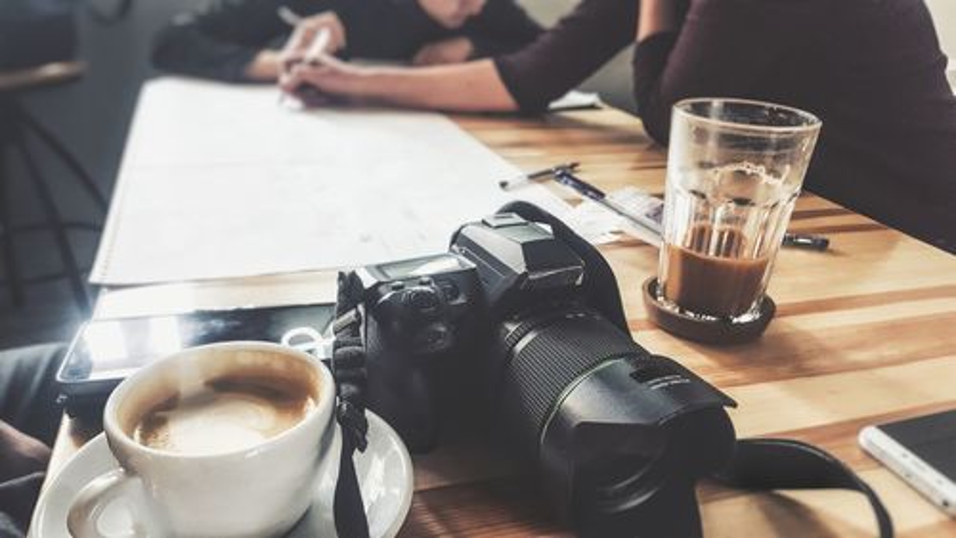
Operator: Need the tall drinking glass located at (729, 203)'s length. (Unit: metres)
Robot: 0.119 metres.
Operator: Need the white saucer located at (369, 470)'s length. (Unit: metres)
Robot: 0.153 metres.
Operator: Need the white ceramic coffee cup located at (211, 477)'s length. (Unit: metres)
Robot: 0.107 metres.
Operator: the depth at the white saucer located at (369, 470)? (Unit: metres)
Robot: 0.518 metres.
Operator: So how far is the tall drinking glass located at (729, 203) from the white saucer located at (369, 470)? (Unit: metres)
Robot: 0.264 metres.
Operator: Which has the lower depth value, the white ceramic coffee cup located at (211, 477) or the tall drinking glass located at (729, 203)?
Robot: The white ceramic coffee cup.
